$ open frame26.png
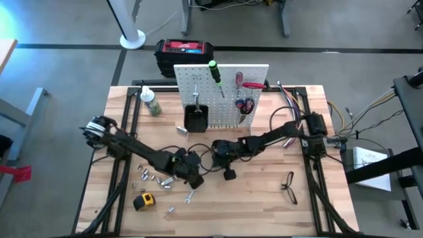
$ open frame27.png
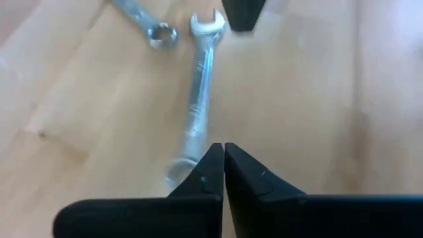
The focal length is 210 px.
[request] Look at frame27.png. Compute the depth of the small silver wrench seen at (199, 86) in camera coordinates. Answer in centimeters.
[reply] approximately 13.8 cm
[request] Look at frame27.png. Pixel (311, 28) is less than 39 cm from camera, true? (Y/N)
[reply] Y
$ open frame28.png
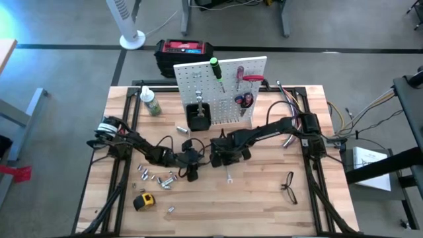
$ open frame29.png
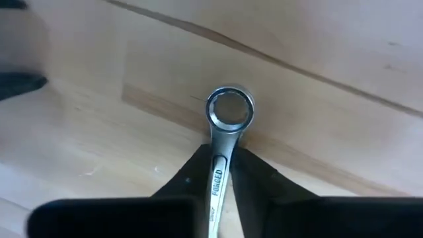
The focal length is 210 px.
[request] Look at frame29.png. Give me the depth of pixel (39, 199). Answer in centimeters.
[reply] approximately 12.6 cm
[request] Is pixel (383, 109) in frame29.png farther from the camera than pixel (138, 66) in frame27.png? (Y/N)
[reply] N
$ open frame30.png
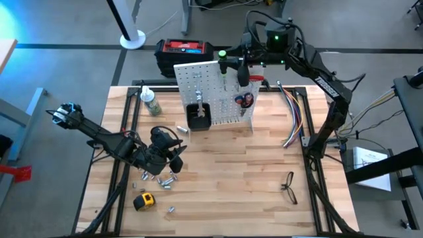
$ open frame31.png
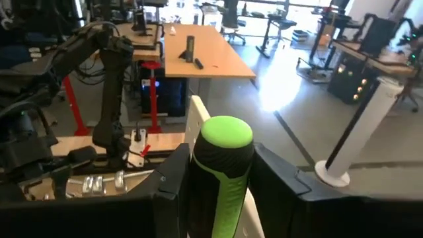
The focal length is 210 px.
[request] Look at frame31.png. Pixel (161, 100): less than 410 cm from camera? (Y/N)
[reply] Y
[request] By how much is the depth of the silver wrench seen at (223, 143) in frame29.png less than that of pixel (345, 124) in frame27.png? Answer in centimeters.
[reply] 4.0 cm
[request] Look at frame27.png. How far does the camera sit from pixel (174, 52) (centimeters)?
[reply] approximately 14.6 cm
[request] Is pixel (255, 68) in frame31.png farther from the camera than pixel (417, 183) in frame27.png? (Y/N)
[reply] Y
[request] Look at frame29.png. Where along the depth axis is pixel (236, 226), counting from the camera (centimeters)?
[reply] approximately 11.7 cm
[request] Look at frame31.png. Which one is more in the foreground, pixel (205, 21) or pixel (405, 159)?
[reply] pixel (405, 159)
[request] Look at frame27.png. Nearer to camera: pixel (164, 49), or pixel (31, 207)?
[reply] pixel (31, 207)
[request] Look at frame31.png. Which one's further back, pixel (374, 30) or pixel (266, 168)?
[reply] pixel (374, 30)
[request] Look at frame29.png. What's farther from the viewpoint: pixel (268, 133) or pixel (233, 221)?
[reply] pixel (233, 221)
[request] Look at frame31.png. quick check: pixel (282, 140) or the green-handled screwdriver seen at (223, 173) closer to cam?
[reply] the green-handled screwdriver seen at (223, 173)
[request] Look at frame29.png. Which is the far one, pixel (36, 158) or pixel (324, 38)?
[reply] pixel (36, 158)
